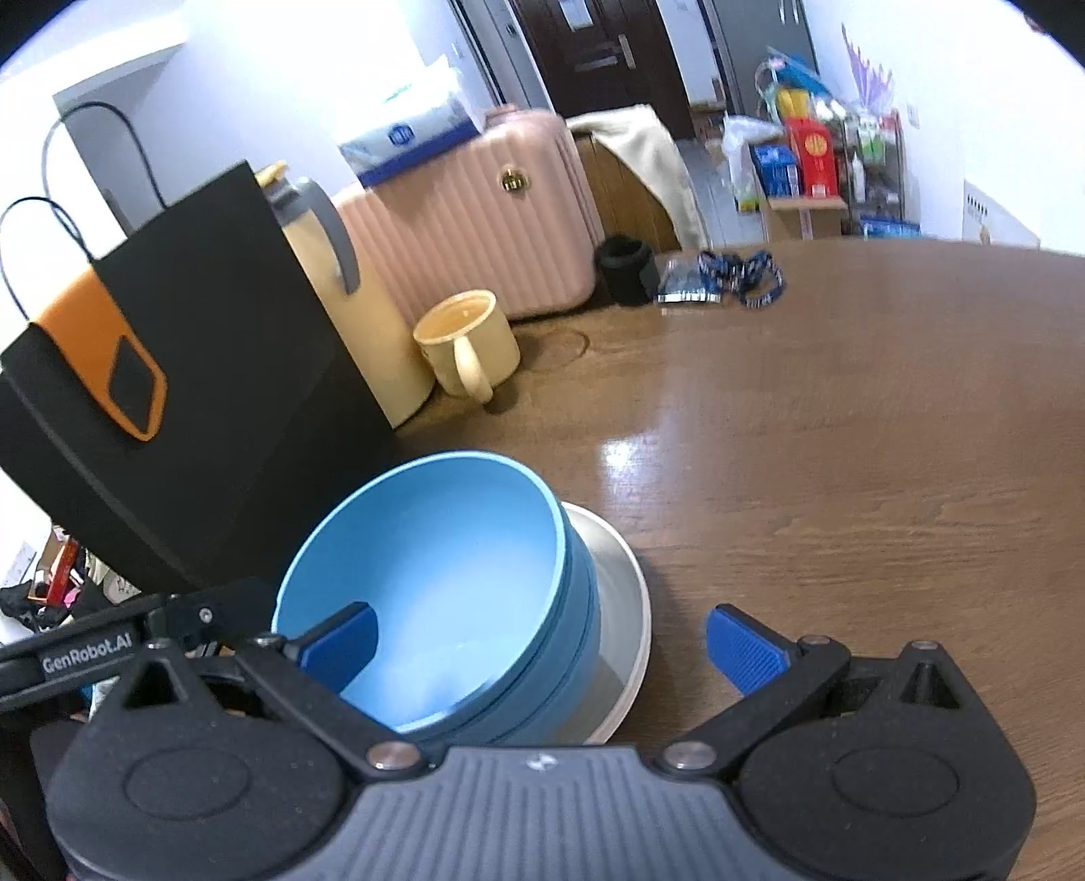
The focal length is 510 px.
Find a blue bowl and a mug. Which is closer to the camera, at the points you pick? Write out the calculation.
Blue bowl: pixel (454, 545), depth ~ 27.6 cm
Mug: pixel (465, 337), depth ~ 46.8 cm
Depths: 27.6 < 46.8
Closer: blue bowl
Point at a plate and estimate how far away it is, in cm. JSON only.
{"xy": [597, 717], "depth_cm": 23.2}
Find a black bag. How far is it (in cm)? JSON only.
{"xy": [272, 426], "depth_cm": 34.2}
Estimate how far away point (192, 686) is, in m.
0.06
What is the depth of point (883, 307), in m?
0.41
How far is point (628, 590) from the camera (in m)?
0.27
